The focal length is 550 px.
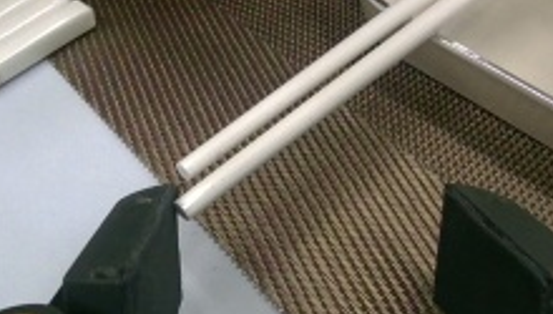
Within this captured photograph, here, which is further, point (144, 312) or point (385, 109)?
point (385, 109)

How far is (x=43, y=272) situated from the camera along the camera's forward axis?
0.114 metres

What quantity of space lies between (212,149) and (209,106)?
0.136 feet

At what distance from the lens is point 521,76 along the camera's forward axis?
0.146 meters

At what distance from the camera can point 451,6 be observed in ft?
0.414

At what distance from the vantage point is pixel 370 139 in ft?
0.445

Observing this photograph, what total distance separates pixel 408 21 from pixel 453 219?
54 millimetres

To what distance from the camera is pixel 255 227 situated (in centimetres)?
12.1

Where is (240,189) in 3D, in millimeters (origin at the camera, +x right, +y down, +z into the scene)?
(-8, 8, 126)

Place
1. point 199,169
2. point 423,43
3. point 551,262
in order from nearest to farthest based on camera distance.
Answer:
1. point 551,262
2. point 199,169
3. point 423,43

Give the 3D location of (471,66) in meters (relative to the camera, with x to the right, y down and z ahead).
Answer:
(0.045, -0.021, 0.128)

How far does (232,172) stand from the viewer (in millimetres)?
96

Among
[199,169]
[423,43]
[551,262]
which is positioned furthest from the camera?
[423,43]

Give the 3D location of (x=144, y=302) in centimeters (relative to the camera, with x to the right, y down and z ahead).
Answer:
(-1.8, 1.9, 7.1)

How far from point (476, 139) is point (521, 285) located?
0.235 ft

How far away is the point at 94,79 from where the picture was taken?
14.6cm

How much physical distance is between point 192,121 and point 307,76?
1.70 inches

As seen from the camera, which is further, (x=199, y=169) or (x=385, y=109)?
(x=385, y=109)

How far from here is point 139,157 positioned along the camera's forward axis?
13.1 centimetres

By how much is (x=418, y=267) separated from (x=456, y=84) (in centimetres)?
5.1

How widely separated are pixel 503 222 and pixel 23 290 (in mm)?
93

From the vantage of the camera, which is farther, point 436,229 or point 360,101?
point 360,101

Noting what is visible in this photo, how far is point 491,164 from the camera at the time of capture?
132mm
